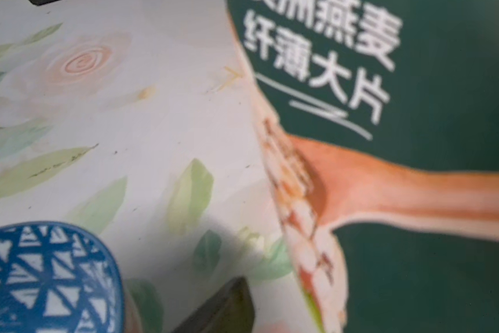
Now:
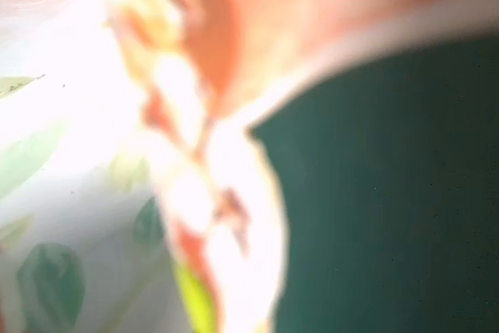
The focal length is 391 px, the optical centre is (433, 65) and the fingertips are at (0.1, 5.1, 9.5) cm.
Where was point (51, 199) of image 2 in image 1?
[124, 245]
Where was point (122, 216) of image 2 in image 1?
[182, 252]
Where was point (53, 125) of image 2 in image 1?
[113, 186]
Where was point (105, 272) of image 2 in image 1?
[176, 295]
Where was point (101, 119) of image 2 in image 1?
[151, 178]
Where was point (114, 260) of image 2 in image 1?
[182, 285]
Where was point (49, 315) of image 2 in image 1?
[140, 329]
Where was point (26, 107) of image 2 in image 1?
[88, 173]
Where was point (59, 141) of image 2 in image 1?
[122, 200]
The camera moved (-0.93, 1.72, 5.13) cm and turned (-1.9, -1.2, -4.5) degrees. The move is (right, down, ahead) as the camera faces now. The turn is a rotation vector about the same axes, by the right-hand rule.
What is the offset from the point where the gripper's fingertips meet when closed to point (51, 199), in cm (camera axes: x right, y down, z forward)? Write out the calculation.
In image 1: (124, 245)
Lens distortion: small
With the camera's turn undone = (124, 245) rotated by (1.9, 1.2, 4.5) degrees = (129, 203)
Parallax in x = 129 - 51 = 78 px
Pixels from centre = 129 - 433 = -304 px
Depth = (focal length · move right - pixels from centre · move ahead) / parallax = (391 · (-0.93) - (-304) · 5.13) / 78 = (-363.63 - (-1559.52)) / 78 = 1195.89 / 78 = 15.3 cm
Right of the camera ≈ -15.1 cm
Down from the camera ≈ 4.9 cm
Offset = (right, down, depth) - fingertips = (-15.1, 4.9, 15.3) - (0.1, 5.1, 9.5) = (-15.2, -0.2, 5.8) cm
Would closing now pinch that exact spot? no
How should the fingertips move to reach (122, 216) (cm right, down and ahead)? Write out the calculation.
In image 1: (182, 252)
Lens distortion: small
With the camera's turn undone = (182, 252) rotated by (1.9, 1.2, 4.5) degrees = (184, 215)
Parallax in x = 184 - 122 = 62 px
Pixels from centre = 184 - 433 = -249 px
Depth = (focal length · move right - pixels from centre · move ahead) / parallax = (391 · (-0.93) - (-249) · 5.13) / 62 = (-363.63 - (-1277.37)) / 62 = 913.74 / 62 = 14.7 cm
Right of the camera ≈ -11.8 cm
Down from the camera ≈ 5.3 cm
Offset = (right, down, depth) - fingertips = (-11.8, 5.3, 14.7) - (0.1, 5.1, 9.5) = (-11.9, 0.2, 5.2) cm
Would closing now pinch that exact spot? no
